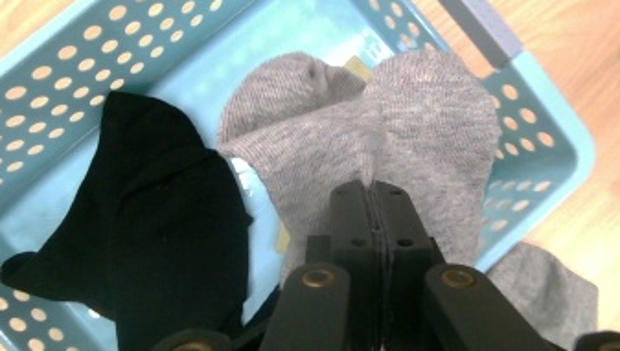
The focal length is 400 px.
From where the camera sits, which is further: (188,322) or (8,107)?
(188,322)

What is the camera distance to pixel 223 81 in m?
0.262

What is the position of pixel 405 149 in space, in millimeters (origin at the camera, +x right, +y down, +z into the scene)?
(27, -7, 114)

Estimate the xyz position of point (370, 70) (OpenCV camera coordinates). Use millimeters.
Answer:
(40, -69, 263)

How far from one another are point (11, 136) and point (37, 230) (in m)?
0.069

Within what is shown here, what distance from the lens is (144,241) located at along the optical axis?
24.4cm

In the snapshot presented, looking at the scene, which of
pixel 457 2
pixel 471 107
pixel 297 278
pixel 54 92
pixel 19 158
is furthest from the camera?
pixel 19 158

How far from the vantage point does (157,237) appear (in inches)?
9.64

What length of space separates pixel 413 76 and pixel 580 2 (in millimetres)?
238

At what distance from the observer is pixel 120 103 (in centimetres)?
24.1

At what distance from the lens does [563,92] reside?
268mm

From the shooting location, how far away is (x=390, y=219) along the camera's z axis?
0.088 meters

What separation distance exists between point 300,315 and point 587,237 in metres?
0.282

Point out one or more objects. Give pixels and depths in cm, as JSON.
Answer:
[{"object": "black sock", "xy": [157, 208], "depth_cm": 24.3}, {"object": "light blue perforated basket", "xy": [30, 70], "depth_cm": 19.0}, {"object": "grey sock", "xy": [416, 125], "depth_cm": 11.3}]

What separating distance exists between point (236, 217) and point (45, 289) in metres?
0.117

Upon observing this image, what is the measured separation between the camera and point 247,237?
0.255 m

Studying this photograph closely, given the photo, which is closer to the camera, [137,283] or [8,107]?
[8,107]

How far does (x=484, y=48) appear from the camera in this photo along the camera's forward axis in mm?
194
